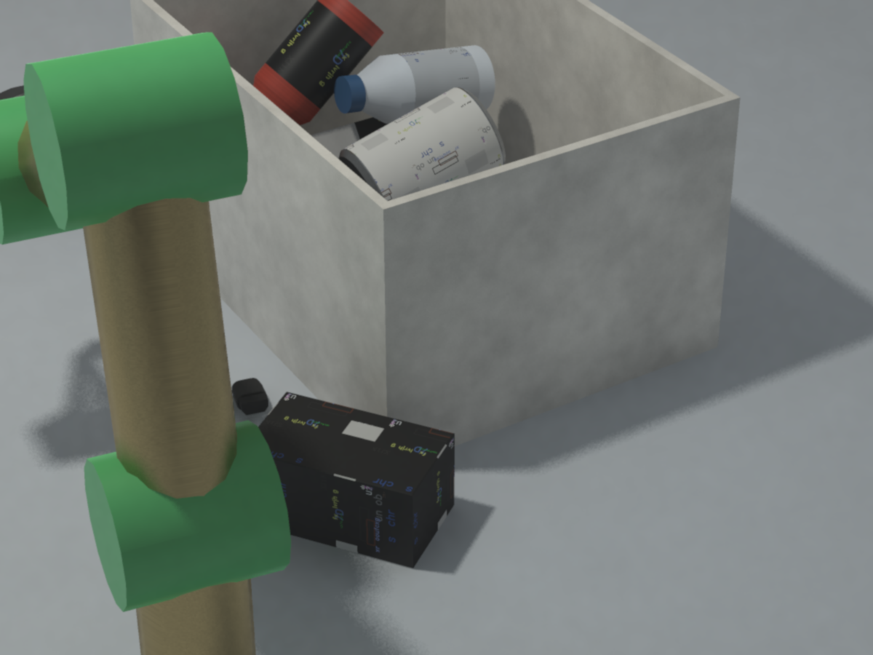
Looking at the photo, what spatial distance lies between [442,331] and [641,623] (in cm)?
25.0

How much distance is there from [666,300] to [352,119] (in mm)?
396

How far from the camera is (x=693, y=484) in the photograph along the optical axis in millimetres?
1499

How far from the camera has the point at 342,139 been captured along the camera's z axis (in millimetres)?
1716

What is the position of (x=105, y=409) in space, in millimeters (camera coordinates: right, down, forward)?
(-249, 62, 1574)

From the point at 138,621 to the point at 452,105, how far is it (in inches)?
21.50

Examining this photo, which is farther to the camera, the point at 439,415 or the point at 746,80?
the point at 746,80

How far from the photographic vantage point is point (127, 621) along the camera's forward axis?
4.526 ft

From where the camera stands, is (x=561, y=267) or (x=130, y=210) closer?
(x=130, y=210)

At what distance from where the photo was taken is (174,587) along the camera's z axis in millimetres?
1133

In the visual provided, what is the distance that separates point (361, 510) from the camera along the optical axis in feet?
4.634

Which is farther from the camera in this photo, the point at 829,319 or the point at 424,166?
the point at 829,319

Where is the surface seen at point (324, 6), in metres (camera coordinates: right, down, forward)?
(-0.090, -0.257, 1.680)

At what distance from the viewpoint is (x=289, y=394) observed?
1.480 m

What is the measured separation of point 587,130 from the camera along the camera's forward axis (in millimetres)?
1697

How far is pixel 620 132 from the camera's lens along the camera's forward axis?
147.6 centimetres

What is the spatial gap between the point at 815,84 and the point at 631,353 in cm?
53.2

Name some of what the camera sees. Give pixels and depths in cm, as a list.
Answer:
- bottle (415, 81): 168.4 cm
- can (428, 146): 156.7 cm
